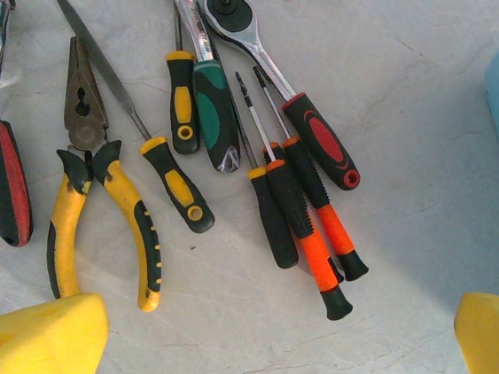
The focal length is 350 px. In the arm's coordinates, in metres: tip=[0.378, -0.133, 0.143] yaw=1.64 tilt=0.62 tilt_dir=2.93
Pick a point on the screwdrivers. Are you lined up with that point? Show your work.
Screwdrivers: pixel (297, 215)
Spot straight below the gripper: (241, 266)
Error right in the picture ≈ 0.030 m
Error up in the picture ≈ 0.030 m
Picture right, in the arm's axes = (cos(yaw), sin(yaw)) = (cos(1.64), sin(1.64)) = (-0.069, 0.998)
Picture up, in the arm's axes = (-sin(yaw), cos(yaw)) = (-0.998, -0.069)
Move = error right · picture right + error up · picture up = 0.030 · (-0.069, 0.998) + 0.030 · (-0.998, -0.069) = (-0.032, 0.028) m
New position = tip + move = (0.378, -0.133) + (-0.032, 0.028) = (0.346, -0.105) m
Distance to move = √((-0.032)² + 0.028²) = 0.043 m
Lined up (within 0.02 m)? 0.043 ≥ 0.02, so no
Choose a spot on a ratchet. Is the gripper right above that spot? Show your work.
Ratchet: pixel (232, 7)
Spot straight below the gripper: (241, 266)
Error right in the picture ≈ -0.008 m
Error up in the picture ≈ 0.155 m
Picture right, in the arm's axes = (cos(yaw), sin(yaw)) = (cos(1.64), sin(1.64)) = (-0.069, 0.998)
Picture up, in the arm's axes = (-sin(yaw), cos(yaw)) = (-0.998, -0.069)
Move = error right · picture right + error up · picture up = -0.008 · (-0.069, 0.998) + 0.155 · (-0.998, -0.069) = (-0.154, -0.019) m
New position = tip + move = (0.378, -0.133) + (-0.154, -0.019) = (0.224, -0.152) m
Distance to move = √((-0.154)² + (-0.019)²) = 0.155 m
Lined up (within 0.02 m)? 0.155 ≥ 0.02, so no
